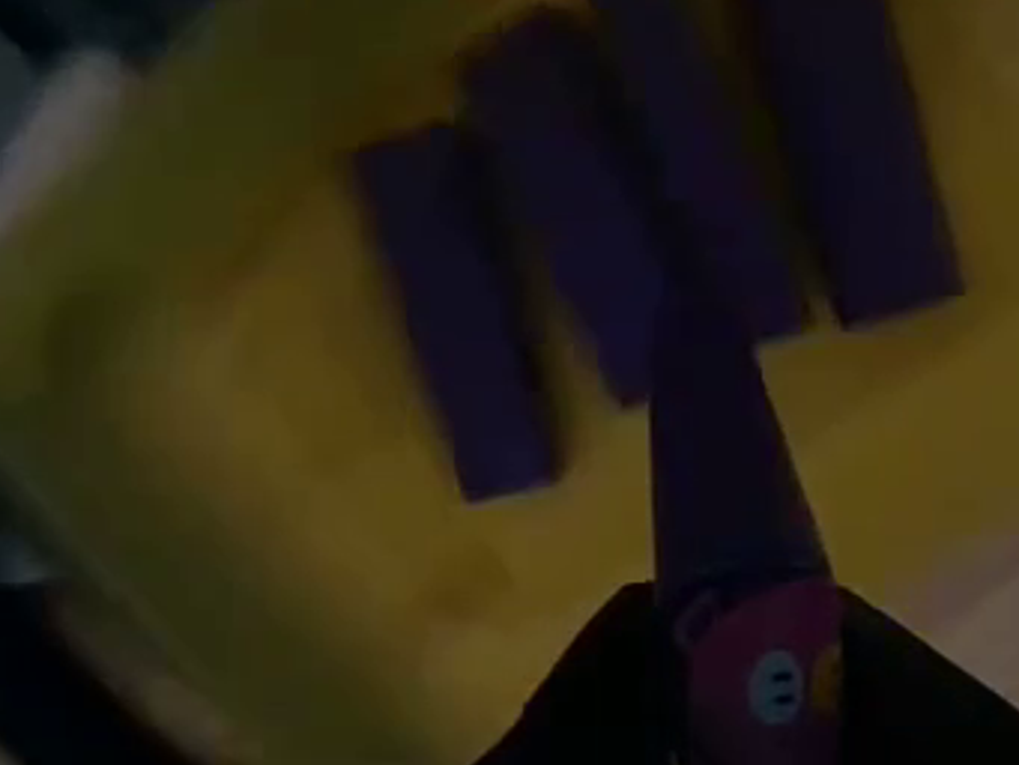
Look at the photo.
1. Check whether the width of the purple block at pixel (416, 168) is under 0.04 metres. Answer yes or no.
yes
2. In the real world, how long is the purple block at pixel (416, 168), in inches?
2.9
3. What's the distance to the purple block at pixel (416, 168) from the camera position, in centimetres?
18.6
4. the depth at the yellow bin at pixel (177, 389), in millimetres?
221
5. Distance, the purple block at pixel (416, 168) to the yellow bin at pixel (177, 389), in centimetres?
8.3
